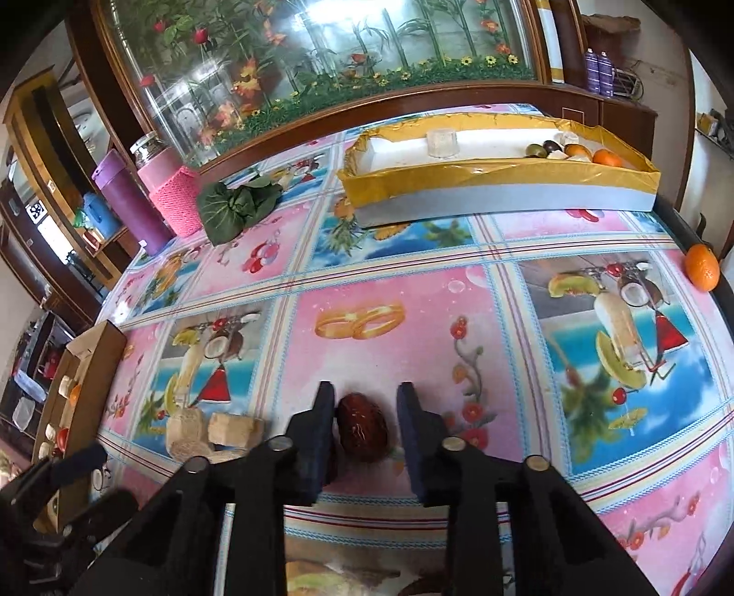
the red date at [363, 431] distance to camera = 11 cm
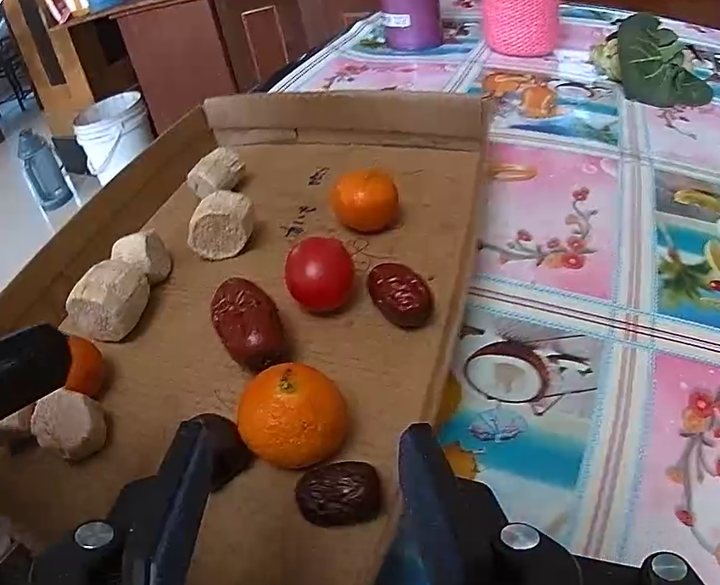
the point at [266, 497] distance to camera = 16 cm
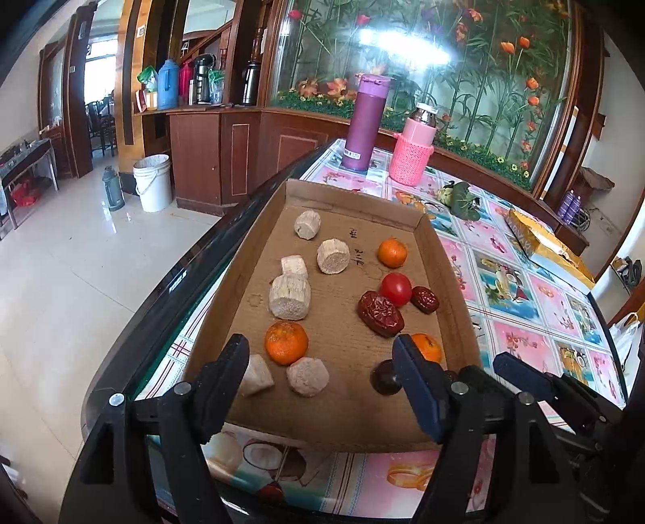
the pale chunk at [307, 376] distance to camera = 15 cm
